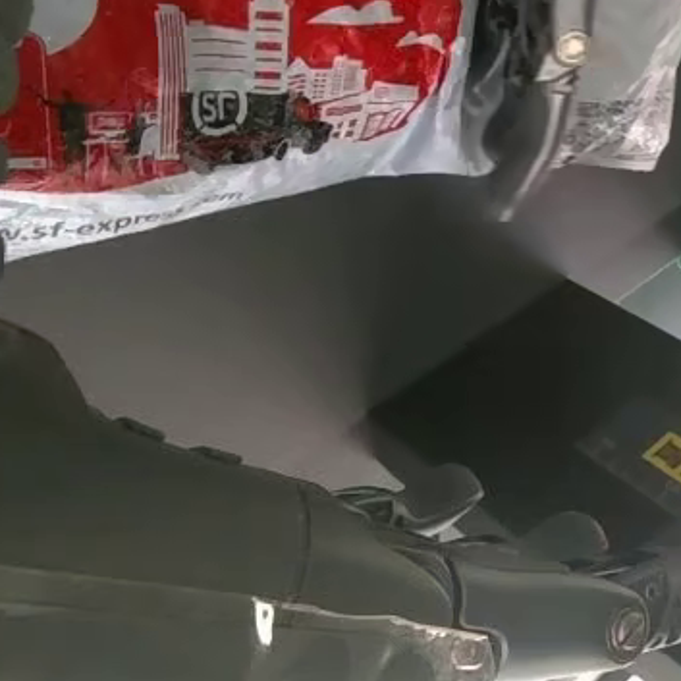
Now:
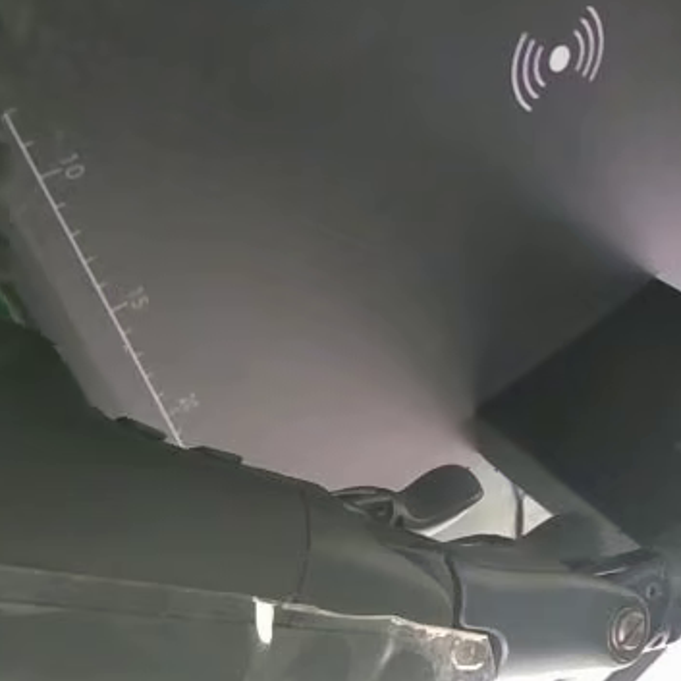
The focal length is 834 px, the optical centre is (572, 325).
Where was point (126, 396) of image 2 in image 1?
out of view
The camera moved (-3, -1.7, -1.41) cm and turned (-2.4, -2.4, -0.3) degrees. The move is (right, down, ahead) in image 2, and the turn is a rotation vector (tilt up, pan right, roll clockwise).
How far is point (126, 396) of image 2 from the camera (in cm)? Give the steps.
Same point in image 1: out of view, so can't triangulate
Depth ≈ 26.2 cm
